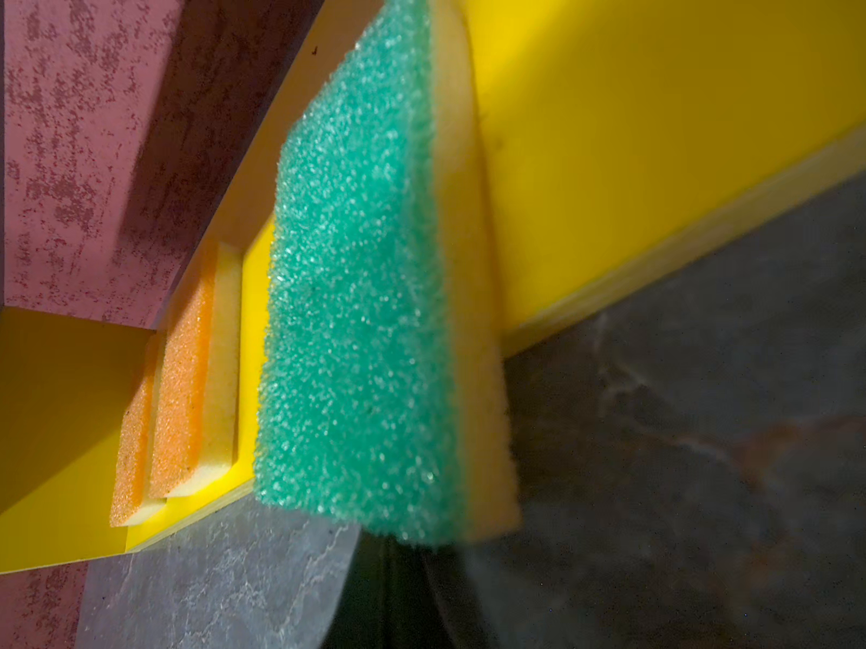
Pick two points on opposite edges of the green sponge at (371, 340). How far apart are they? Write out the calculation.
Physical size ≈ 11.9 cm
Endpoints: (345, 55), (390, 535)
Size in the image = √((390 − 345)² + (535 − 55)²) = 482 px
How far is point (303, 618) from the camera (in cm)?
12.6
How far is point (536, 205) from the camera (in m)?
0.074
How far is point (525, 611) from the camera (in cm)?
7.2
